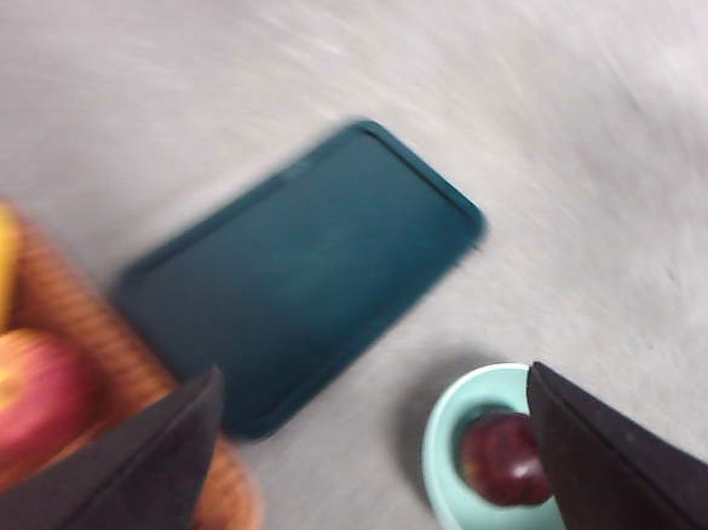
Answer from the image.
Measured against the tray at (300, 272), does the apple sit left or right in the frame?
Answer:
left
For a robot that picked up the plum, which way would it carry it to reach the tray at (300, 272), left or right in the frame?
Answer:
left
When the apple is the comparison point, does the tray at (300, 272) sit farther from the camera or closer to it?
Answer:
farther
